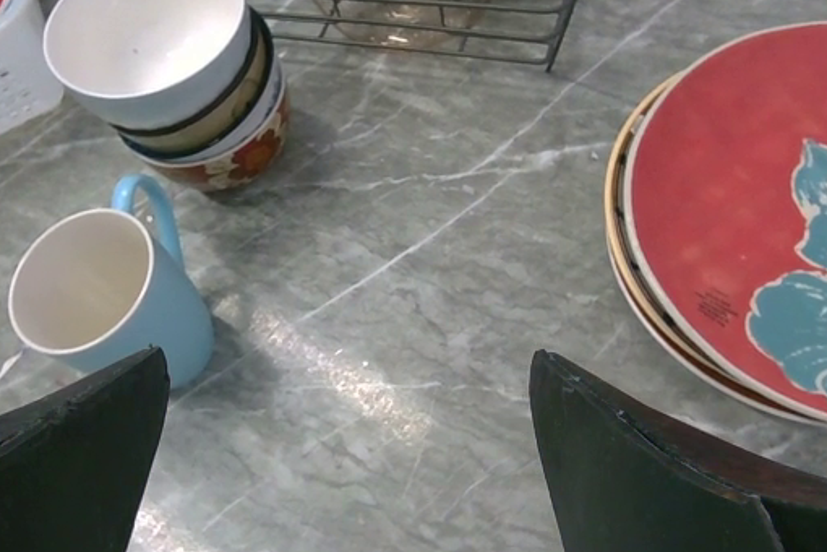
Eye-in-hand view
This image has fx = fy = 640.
If the photo were rotated a quarter turn counterclockwise, would the light blue mug end up nearer the top or bottom?
Answer:
bottom
When packing items in order from the camera's right side to its left side, would the gripper be packed before the light blue mug?
Answer:
yes
